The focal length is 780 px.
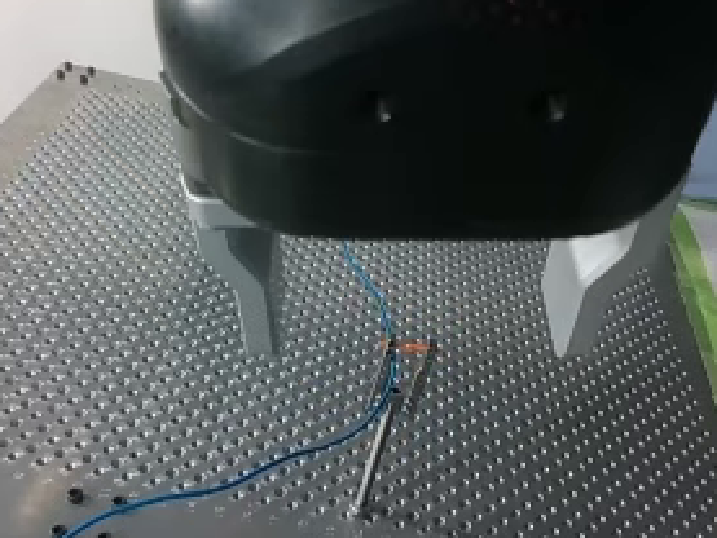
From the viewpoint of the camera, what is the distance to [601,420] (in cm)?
70.3

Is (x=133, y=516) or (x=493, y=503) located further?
(x=493, y=503)

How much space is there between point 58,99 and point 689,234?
819 millimetres

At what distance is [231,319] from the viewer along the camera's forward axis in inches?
28.21

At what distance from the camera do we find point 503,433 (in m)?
0.666

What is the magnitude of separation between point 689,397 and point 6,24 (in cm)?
137.4

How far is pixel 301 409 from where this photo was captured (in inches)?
25.34

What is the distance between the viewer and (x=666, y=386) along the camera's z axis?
2.493 feet

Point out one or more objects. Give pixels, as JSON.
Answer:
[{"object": "blue cable", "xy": [394, 376]}, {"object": "thin post", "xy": [379, 433]}]

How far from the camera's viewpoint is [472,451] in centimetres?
64.2

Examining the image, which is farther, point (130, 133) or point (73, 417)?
point (130, 133)

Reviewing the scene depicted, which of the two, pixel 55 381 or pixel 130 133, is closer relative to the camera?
pixel 55 381

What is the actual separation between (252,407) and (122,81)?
1.989 ft

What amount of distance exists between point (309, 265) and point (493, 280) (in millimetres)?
201

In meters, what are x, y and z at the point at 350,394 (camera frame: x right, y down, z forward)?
(-0.007, 0.107, 0.668)

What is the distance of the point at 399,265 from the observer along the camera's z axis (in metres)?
0.840

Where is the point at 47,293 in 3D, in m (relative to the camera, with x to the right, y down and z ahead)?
(-0.275, 0.022, 0.698)

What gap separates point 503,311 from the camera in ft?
2.647
